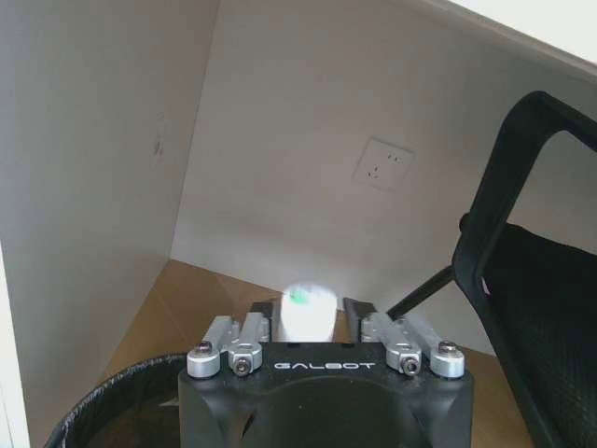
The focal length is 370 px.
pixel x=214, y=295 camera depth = 0.74 meters
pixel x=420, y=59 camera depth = 0.56 meters
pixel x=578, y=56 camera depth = 0.14 meters
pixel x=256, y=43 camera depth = 0.56 meters
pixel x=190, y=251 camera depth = 0.77 meters
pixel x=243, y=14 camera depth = 0.54 meters
